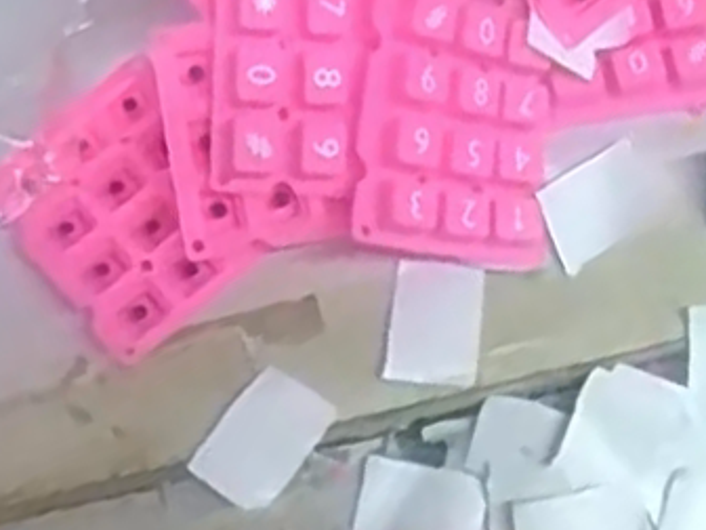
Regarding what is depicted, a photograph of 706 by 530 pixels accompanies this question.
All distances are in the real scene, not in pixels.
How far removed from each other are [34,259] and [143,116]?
0.138ft

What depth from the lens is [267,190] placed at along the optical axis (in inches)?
11.05

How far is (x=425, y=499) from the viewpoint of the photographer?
291 millimetres

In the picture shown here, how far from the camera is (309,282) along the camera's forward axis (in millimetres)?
294

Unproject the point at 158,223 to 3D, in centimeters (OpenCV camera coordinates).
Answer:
(-4.5, -0.9, 29.5)

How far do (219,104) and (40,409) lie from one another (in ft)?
0.268

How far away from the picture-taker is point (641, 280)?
28.9 cm

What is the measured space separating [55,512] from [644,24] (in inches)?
7.08

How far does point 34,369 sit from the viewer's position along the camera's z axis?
0.961 feet

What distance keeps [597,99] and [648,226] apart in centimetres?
3.2

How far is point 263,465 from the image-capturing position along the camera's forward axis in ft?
0.922

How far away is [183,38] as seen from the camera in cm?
27.4

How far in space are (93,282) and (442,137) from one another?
87 mm

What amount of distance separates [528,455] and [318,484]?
0.163 feet

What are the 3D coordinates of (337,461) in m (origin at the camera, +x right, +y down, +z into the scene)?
(-0.004, 0.046, 0.296)

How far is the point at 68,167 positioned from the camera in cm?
29.8

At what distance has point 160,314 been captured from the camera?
287 millimetres

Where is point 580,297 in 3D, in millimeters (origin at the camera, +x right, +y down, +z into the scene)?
(53, 8, 289)
